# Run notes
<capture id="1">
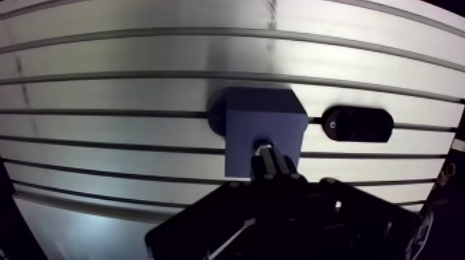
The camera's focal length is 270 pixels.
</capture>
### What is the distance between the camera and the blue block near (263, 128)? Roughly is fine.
24 centimetres

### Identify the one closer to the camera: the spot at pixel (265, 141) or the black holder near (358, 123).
the spot at pixel (265, 141)

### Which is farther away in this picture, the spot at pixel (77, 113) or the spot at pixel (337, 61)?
the spot at pixel (77, 113)

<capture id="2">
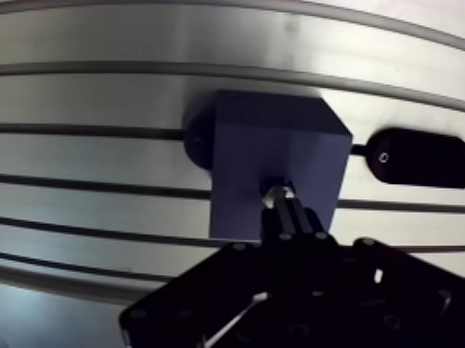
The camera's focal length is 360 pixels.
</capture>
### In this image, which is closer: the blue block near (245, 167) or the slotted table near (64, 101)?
the blue block

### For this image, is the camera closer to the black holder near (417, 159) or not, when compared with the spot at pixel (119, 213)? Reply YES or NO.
YES

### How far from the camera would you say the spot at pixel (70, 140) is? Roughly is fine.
26 centimetres

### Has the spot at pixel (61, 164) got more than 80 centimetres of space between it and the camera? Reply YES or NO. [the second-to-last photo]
NO

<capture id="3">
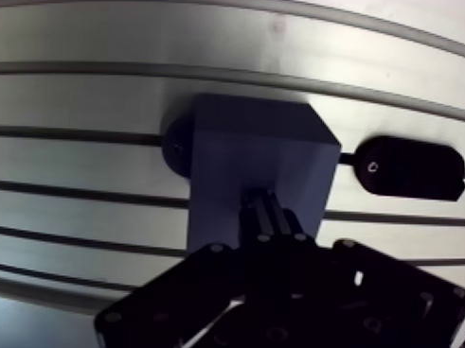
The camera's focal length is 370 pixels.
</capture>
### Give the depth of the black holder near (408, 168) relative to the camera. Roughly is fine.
25 centimetres

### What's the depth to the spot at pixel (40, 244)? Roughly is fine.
29 centimetres

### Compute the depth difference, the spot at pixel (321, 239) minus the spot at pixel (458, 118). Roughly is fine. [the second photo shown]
-11 centimetres

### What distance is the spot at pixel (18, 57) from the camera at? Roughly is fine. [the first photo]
28 centimetres

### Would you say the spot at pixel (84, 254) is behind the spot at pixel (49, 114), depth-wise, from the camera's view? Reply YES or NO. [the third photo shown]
YES

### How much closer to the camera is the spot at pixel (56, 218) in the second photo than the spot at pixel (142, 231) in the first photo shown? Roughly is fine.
11 centimetres

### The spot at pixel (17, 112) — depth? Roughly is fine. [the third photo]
23 centimetres

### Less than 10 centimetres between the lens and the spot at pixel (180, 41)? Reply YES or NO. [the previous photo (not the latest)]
NO

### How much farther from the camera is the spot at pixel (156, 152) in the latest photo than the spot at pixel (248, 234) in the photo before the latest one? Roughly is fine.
4 centimetres

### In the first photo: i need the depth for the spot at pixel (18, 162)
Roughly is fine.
37 centimetres

